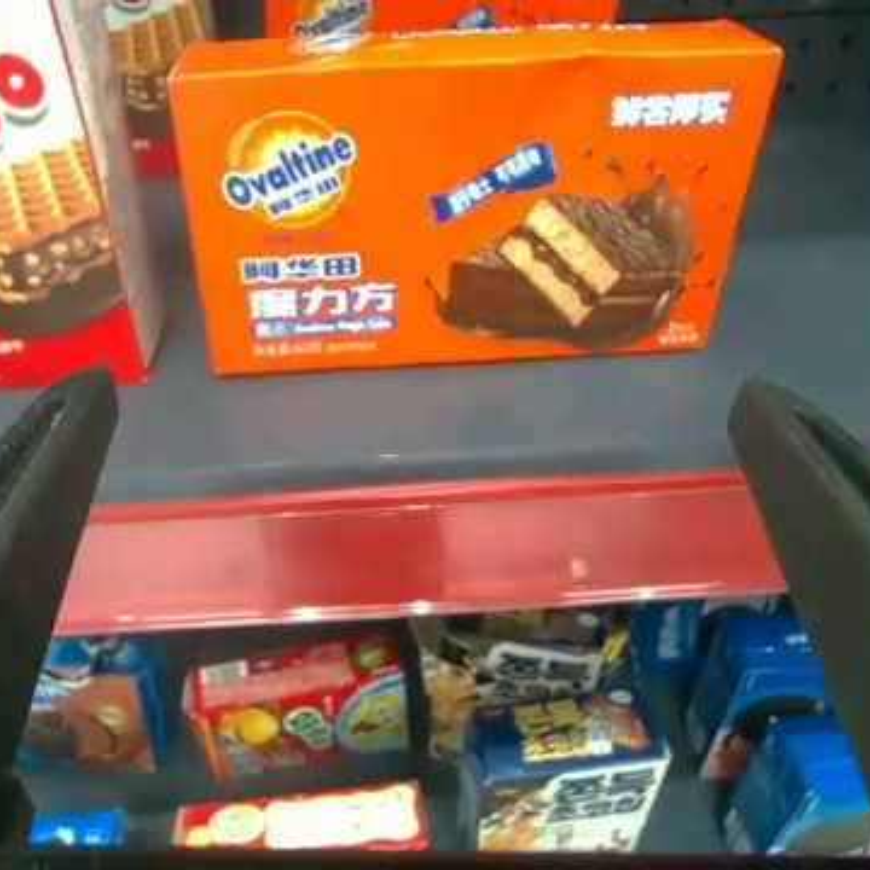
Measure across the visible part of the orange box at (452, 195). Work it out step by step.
Real size ≈ 15.8 cm
Edges: (190, 210), (748, 180)
Apparent size = √((748 - 190)² + (210 - 180)²) = 559 px
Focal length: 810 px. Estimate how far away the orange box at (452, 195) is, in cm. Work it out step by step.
Distance = focal length · real size / apparent size = 810 · 15.8 / 559 = 22.9 cm
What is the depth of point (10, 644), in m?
0.09
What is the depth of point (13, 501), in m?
0.09
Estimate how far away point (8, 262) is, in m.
0.23
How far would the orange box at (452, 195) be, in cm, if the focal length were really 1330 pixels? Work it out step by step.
Distance = focal length · real size / apparent size = 1330 · 15.8 / 559 = 37.6 cm
